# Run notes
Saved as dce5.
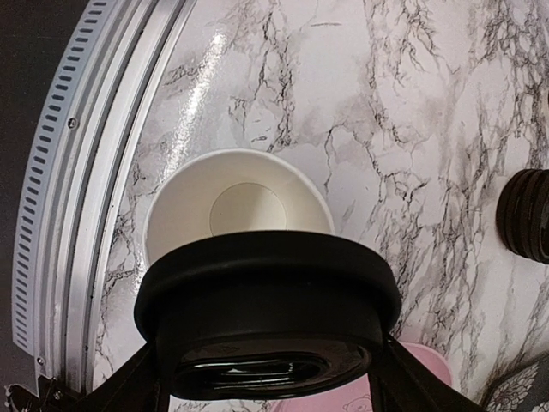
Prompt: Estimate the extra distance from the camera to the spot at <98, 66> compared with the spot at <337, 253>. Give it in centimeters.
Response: 15.8 cm

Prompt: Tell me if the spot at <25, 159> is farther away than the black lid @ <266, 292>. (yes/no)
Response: Yes

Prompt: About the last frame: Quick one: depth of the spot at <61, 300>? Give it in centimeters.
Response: 24.2 cm

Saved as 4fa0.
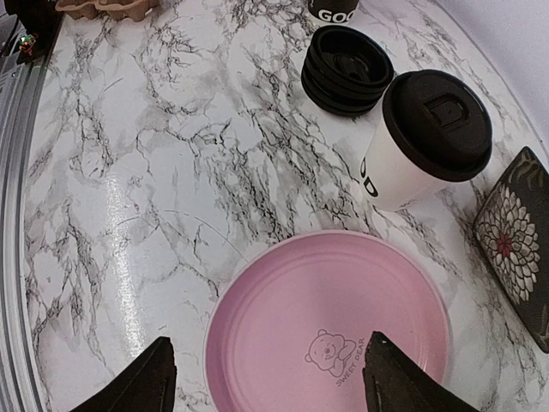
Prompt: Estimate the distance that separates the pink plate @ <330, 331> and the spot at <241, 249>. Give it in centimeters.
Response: 10.2 cm

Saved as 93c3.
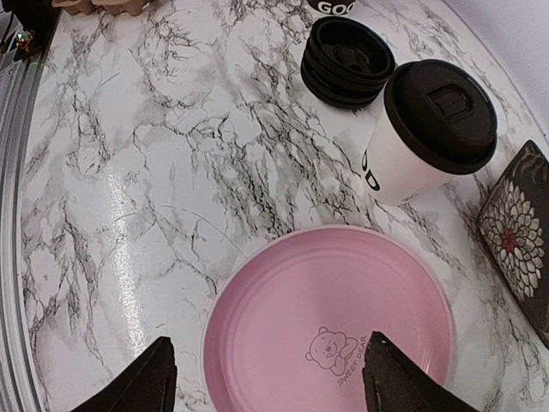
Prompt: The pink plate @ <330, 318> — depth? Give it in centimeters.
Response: 22.1 cm

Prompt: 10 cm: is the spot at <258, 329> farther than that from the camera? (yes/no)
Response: Yes

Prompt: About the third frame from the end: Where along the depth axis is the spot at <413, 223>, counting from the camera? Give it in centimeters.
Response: 24.1 cm

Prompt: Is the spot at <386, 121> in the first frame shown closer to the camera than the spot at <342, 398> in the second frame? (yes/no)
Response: No

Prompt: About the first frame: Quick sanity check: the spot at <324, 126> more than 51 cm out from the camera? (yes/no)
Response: No

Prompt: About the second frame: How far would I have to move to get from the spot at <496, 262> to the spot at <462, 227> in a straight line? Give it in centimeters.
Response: 5.3 cm

